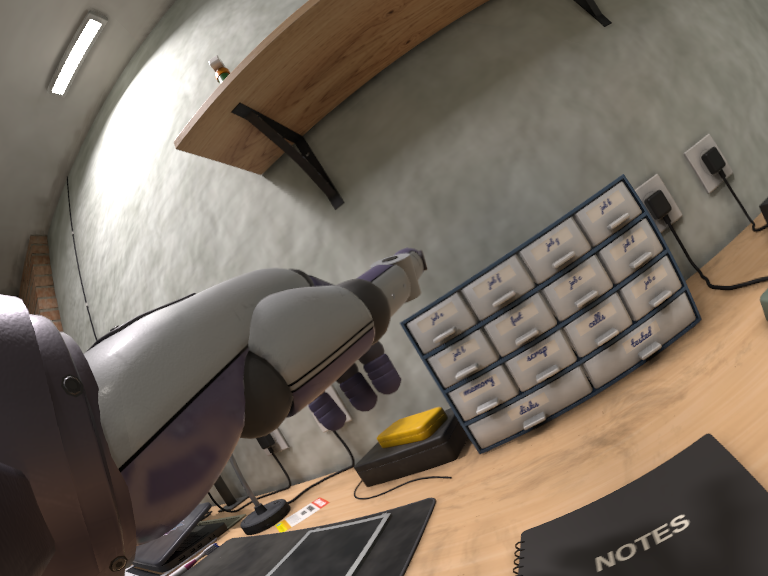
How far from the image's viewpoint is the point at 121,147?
970 millimetres

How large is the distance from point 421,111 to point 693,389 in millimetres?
589

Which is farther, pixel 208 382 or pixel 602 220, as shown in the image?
pixel 602 220

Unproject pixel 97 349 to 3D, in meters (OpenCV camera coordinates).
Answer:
(-0.059, 0.013, 0.053)

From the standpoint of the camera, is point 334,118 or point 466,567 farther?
point 334,118

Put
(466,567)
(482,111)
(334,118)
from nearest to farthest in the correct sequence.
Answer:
(466,567) → (482,111) → (334,118)

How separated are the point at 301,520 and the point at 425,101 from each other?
75.7cm

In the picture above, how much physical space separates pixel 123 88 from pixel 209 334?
1654 mm

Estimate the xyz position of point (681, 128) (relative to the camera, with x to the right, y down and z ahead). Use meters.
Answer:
(0.527, -0.283, 0.402)

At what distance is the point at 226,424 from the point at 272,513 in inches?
23.29

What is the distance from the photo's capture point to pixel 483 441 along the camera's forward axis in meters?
0.380

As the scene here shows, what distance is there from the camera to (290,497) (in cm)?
61.6

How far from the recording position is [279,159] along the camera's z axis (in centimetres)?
69.0

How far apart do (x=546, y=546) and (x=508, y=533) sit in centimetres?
5.7

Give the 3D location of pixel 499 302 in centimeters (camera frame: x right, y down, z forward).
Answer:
(12.3, 1.5, 35.2)

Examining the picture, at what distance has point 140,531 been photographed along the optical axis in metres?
0.041

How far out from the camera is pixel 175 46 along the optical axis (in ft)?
2.798

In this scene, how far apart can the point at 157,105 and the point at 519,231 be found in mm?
1173

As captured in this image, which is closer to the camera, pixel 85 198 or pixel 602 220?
pixel 602 220

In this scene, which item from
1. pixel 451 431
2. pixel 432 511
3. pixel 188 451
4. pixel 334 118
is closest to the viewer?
pixel 188 451

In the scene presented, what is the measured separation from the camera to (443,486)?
1.168 ft

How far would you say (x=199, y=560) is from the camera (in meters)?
0.417

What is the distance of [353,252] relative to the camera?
63.7cm
